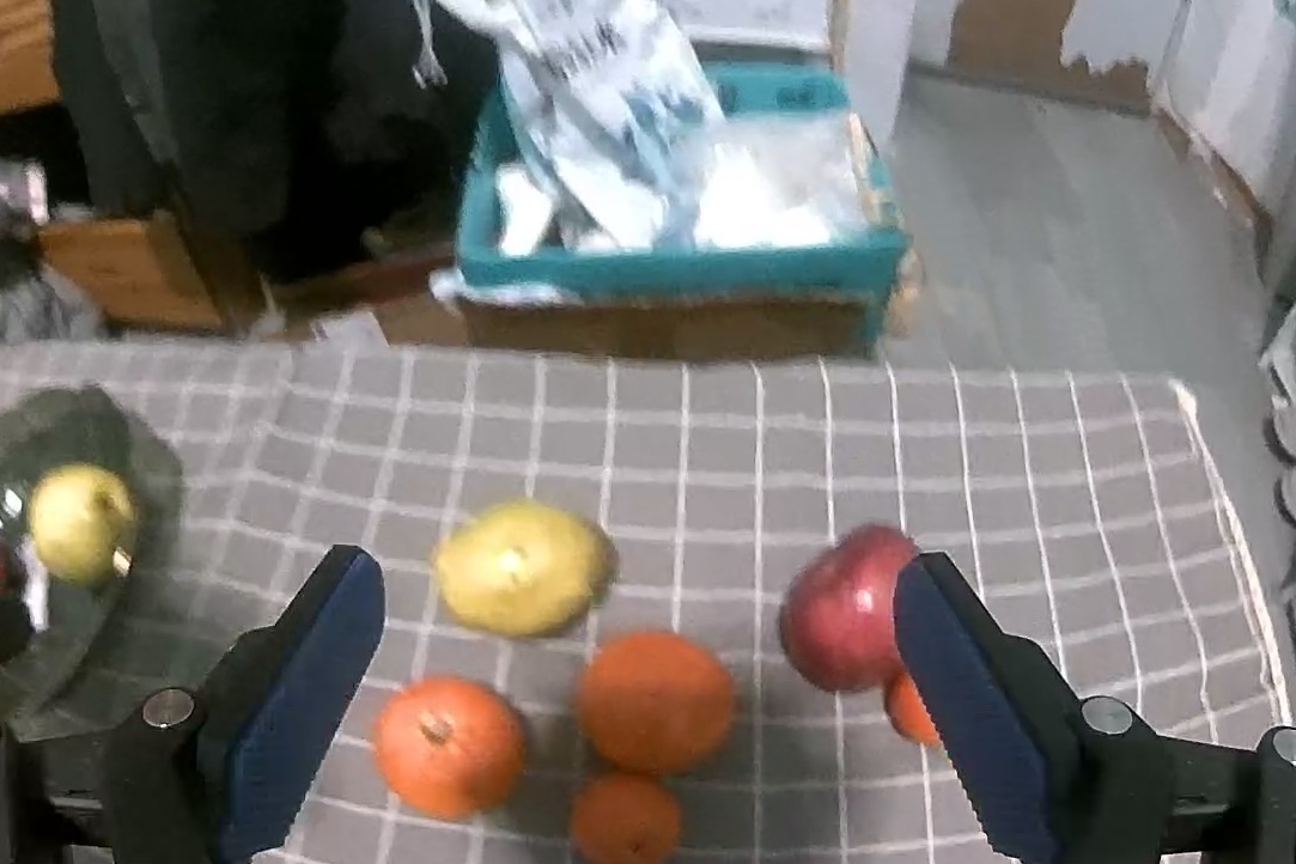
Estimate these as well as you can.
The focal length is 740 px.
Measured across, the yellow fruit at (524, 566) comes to 7 cm.
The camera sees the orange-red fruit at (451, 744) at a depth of 25 cm.
